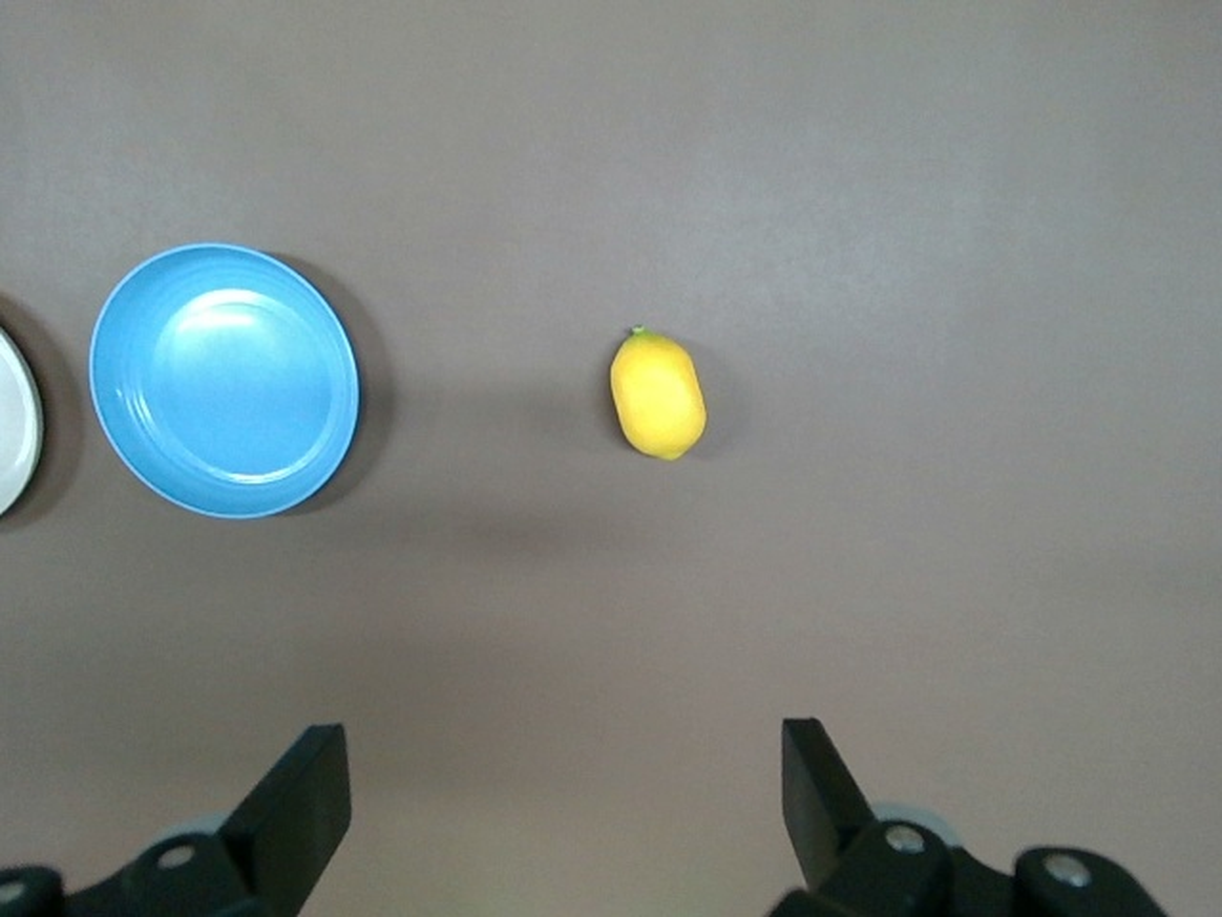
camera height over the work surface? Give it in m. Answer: approx. 0.535 meters
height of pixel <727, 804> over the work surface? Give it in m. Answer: approx. 0.000 meters
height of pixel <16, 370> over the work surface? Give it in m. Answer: approx. 0.018 meters
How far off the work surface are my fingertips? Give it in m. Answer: approx. 0.387 meters
